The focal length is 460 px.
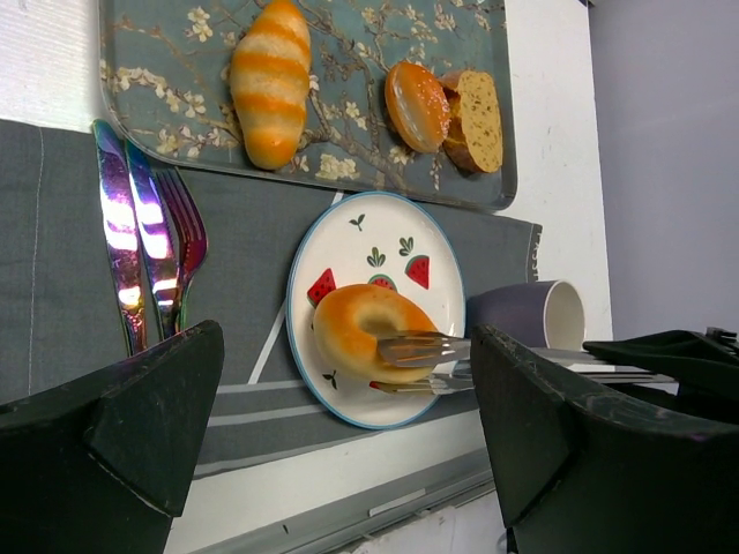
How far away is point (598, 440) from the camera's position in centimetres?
7.0

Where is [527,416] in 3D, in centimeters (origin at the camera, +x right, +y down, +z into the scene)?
(3.7, 3.0, 9.9)

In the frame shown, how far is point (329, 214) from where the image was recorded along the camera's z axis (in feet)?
1.208

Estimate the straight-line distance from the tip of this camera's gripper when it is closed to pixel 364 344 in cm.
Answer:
18.5

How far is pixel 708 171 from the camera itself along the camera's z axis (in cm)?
69.2

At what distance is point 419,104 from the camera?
0.406 meters

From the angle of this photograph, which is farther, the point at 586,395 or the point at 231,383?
the point at 231,383

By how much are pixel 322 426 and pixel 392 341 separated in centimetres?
9.6

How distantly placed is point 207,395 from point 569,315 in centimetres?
41.0

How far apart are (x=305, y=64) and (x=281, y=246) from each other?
13.9 centimetres

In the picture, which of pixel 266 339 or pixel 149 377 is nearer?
pixel 149 377

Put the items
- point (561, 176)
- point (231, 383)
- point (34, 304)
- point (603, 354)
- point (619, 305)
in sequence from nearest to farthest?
point (34, 304) < point (231, 383) < point (603, 354) < point (561, 176) < point (619, 305)

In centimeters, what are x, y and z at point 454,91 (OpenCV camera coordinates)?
(9.6, -19.5, 46.4)

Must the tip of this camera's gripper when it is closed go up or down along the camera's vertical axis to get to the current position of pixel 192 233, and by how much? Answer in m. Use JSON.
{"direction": "up", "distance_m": 0.048}

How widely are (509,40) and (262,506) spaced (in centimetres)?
61.3

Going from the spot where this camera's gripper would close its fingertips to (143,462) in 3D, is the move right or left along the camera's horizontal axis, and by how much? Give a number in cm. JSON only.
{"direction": "left", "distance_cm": 4.1}

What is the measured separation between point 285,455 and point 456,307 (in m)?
0.222

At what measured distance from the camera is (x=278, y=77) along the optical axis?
12.59 inches

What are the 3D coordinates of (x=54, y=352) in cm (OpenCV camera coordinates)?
(-17.4, 4.1, 25.5)

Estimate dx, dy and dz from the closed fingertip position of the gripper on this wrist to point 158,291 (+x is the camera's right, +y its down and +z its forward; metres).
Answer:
(-0.126, -0.010, 0.144)

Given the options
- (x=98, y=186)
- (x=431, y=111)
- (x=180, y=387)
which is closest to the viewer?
(x=180, y=387)

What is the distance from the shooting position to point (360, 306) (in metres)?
0.341

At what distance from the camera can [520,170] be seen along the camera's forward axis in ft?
1.929

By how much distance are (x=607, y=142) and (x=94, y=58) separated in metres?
0.807

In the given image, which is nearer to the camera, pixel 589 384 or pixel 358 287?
pixel 589 384

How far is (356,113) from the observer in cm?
40.9

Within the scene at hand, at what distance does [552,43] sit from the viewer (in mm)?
673
